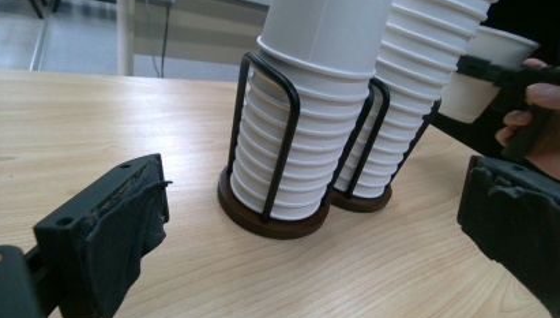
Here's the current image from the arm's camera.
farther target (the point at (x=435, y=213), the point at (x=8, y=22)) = the point at (x=8, y=22)
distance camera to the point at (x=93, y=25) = 273.5cm
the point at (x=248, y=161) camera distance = 23.1cm
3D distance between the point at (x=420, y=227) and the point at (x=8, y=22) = 311.9cm
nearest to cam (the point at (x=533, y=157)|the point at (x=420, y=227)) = the point at (x=420, y=227)
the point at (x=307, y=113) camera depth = 19.1cm
